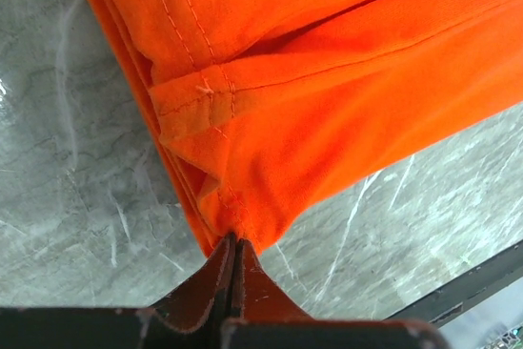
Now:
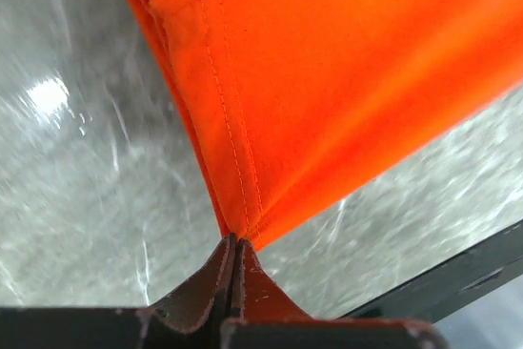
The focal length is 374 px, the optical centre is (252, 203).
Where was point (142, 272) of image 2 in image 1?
out of view
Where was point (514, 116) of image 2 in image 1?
[491, 183]
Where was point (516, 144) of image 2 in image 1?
[489, 204]
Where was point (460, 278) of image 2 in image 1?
[427, 314]
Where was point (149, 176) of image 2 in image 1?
[151, 267]
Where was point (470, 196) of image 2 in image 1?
[444, 249]
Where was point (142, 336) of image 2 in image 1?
on the gripper
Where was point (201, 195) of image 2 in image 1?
hidden
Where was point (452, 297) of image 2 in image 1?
hidden
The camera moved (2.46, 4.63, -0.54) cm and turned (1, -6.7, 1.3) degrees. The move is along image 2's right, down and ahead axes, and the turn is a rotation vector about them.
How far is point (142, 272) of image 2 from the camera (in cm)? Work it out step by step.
Match in image 1: out of view, so can't triangulate
Depth by eye ≈ 22.2 cm
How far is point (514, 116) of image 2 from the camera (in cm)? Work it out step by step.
Match in image 1: (491, 183)
Lens distortion: small
With the camera's turn undone = (491, 183) rotated by (-1, 6.7, -1.3) degrees = (557, 182)
Disparity in y = 182 - 116 = 66 px
Pixels from centre = 182 - 203 = -21 px
Depth = (focal length * move down - pixels from centre * move ahead) / disparity = (374 * 4.63 - (-21) * (-0.54)) / 66 = (1731.62 - 11.34) / 66 = 1720.28 / 66 = 26.1 cm
